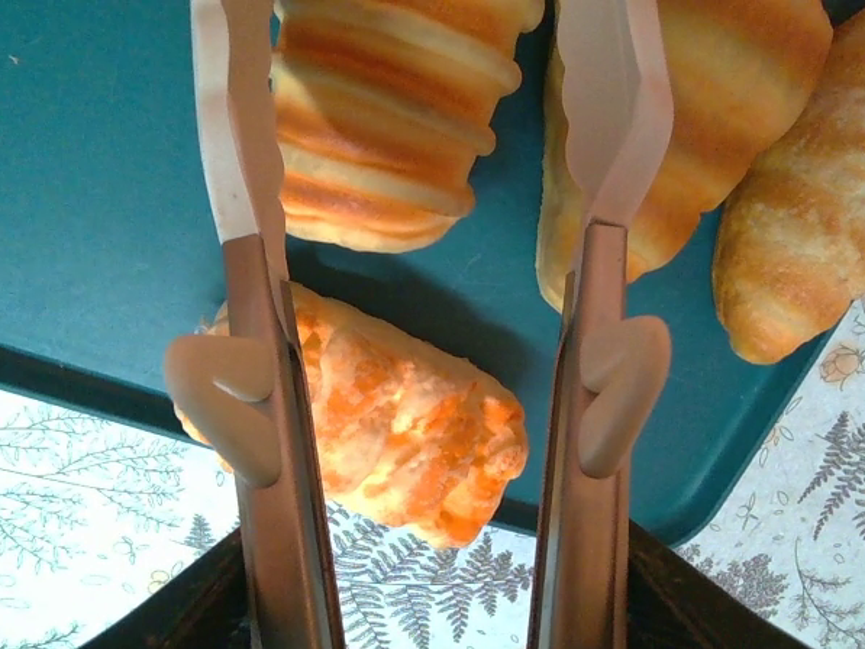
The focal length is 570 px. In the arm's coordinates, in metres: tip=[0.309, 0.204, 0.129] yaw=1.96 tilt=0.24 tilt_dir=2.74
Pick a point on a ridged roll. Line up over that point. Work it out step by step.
Ridged roll: pixel (384, 118)
Where the gripper would land: (389, 392)
Gap right in the image ≈ 0.002 m
Gap up in the image ≈ 0.074 m
Image right, in the arm's axes = (cos(yaw), sin(yaw)) = (cos(1.96), sin(1.96)) = (-0.379, 0.925)
Image up, in the arm's axes = (-sin(yaw), cos(yaw)) = (-0.925, -0.379)
Move = gap right × image right + gap up × image up = 0.002 × (-0.379, 0.925) + 0.074 × (-0.925, -0.379) = (-0.069, -0.026) m
Target = tip + move = (0.309, 0.204) + (-0.069, -0.026) = (0.240, 0.178) m
Distance to move = √((-0.069)² + (-0.026)²) = 0.074 m
Already lined up (within 0.02 m)? 0.074 ≥ 0.02, so no
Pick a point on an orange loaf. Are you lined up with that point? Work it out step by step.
Orange loaf: pixel (393, 420)
Where the gripper would land: (389, 392)
Gap right in the image ≈ 0.002 m
Gap up in the image ≈ -0.009 m
Image right, in the arm's axes = (cos(yaw), sin(yaw)) = (cos(1.96), sin(1.96)) = (-0.379, 0.925)
Image up, in the arm's axes = (-sin(yaw), cos(yaw)) = (-0.925, -0.379)
Move = gap right × image right + gap up × image up = 0.002 × (-0.379, 0.925) + (-0.009) × (-0.925, -0.379) = (0.008, 0.005) m
Target = tip + move = (0.309, 0.204) + (0.008, 0.005) = (0.317, 0.209) m
Distance to move = √(0.008² + 0.005²) = 0.009 m
Lined up (within 0.02 m)? 0.009 < 0.02, so yes
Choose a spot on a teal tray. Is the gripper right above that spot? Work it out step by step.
Teal tray: pixel (89, 174)
Where the gripper would land: (389, 392)
Gap right in the image ≈ -0.085 m
Gap up in the image ≈ 0.063 m
Image right, in the arm's axes = (cos(yaw), sin(yaw)) = (cos(1.96), sin(1.96)) = (-0.379, 0.925)
Image up, in the arm's axes = (-sin(yaw), cos(yaw)) = (-0.925, -0.379)
Move = gap right × image right + gap up × image up = -0.085 × (-0.379, 0.925) + 0.063 × (-0.925, -0.379) = (-0.026, -0.103) m
Target = tip + move = (0.309, 0.204) + (-0.026, -0.103) = (0.283, 0.101) m
Distance to move = √((-0.026)² + (-0.103)²) = 0.106 m
Lined up (within 0.02 m)? 0.106 ≥ 0.02, so no
